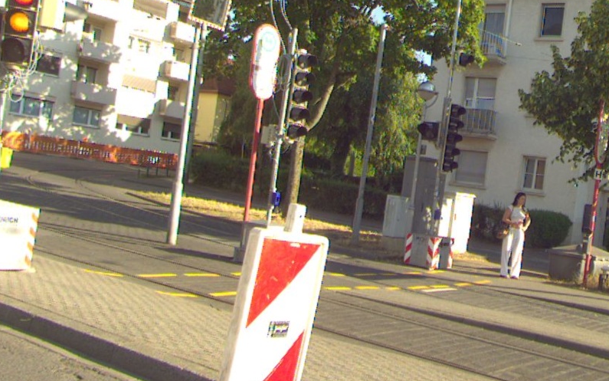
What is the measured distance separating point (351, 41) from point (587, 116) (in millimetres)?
6876

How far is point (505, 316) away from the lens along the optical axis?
9509mm

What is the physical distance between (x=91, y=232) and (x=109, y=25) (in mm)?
44427

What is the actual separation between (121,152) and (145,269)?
40.0m

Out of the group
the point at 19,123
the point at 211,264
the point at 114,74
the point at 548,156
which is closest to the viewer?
the point at 211,264

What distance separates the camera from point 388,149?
43221 millimetres

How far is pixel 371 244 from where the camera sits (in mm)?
17224

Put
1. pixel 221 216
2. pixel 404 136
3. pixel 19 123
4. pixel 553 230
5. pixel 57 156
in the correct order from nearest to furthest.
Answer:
pixel 221 216 → pixel 553 230 → pixel 404 136 → pixel 57 156 → pixel 19 123

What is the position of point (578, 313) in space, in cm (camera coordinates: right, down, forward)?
(436, 191, 1153)

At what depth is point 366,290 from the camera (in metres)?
11.1

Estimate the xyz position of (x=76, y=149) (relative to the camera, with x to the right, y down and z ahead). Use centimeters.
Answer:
(-1288, -230, 4762)

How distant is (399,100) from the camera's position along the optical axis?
43.3 meters

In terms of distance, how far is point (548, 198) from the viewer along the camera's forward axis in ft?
90.0

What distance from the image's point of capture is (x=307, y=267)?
13323mm

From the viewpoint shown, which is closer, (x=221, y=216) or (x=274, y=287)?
(x=274, y=287)

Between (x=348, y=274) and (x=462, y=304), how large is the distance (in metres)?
2.84

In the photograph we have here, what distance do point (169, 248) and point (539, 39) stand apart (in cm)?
1967

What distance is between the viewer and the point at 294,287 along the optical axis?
1044 centimetres

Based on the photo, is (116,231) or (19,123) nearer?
(116,231)

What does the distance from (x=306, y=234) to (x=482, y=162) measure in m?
13.6

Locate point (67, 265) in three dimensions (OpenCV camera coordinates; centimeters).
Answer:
(-278, 87, 995)

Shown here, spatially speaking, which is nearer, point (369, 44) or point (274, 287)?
point (274, 287)

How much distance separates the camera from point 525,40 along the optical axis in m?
28.5
